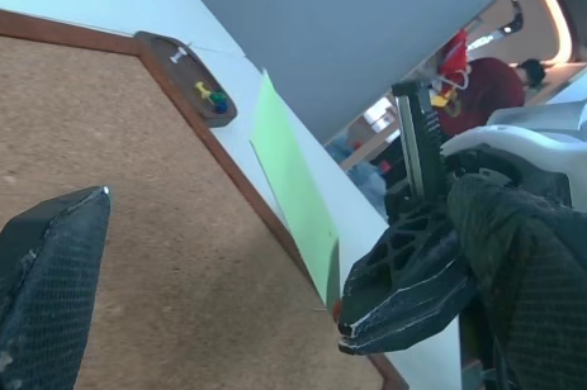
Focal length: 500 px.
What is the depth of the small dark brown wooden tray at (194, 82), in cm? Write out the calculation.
Real size ≈ 9.6 cm
Edge pixels: (156, 35), (227, 122)
Size in pixels = √((227 − 156)² + (122 − 35)²) = 112 px
Depth = focal length × real size ÷ size in pixels = 500 × 9.6 ÷ 112 = 42.9 cm
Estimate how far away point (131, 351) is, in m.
0.169
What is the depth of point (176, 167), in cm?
28.1
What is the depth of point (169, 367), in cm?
17.7
